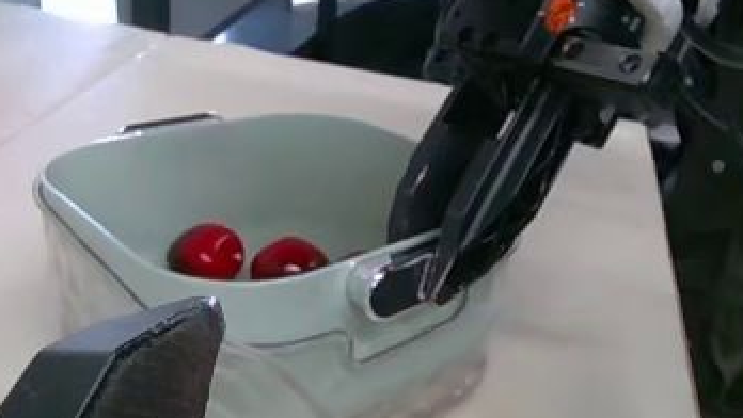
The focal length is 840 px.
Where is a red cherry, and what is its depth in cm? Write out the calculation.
Position in the image: (206, 252)
Edges: (169, 251), (242, 251)
Size in pixels = 242 - 169 = 73 px
Real size ≈ 2.8 cm
Distance = focal length · real size / size in pixels = 840 · 2.8 / 73 = 32.2 cm
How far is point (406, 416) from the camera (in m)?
0.324
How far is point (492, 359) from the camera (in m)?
0.380
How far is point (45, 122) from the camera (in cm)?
52.2
